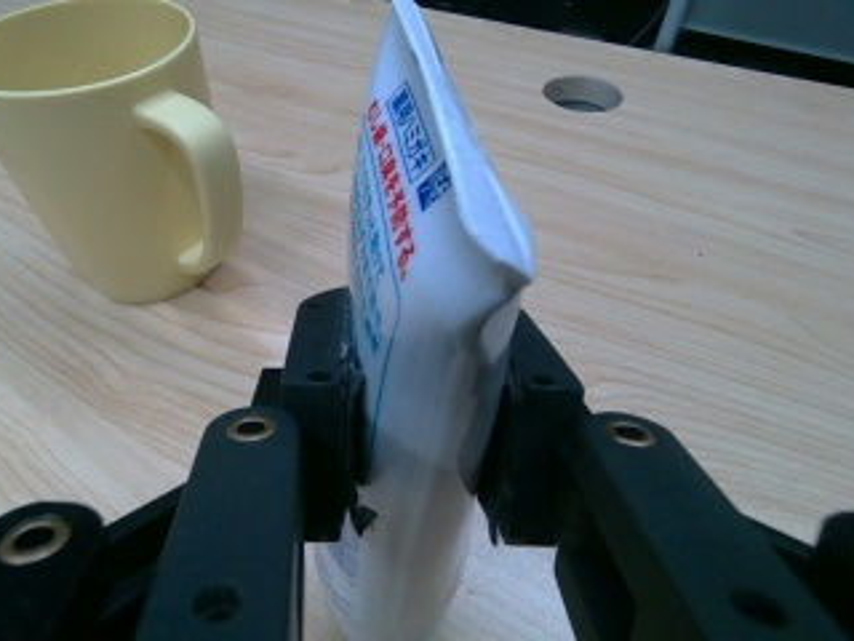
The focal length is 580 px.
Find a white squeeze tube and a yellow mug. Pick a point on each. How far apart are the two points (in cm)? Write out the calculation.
White squeeze tube: at (441, 252), depth ≈ 6.3 cm
Yellow mug: at (121, 156), depth ≈ 19.4 cm
Offset in the image plane ≈ 10.1 cm
Depth offset = 19.4 − 6.3 = 13.1 cm
Total distance = √(offset in the image plane² + depth offset²) = √(10.1² + 13.1²) = 16.5 cm
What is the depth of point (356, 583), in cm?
9.7
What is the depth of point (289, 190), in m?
0.308
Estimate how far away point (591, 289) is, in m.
0.253
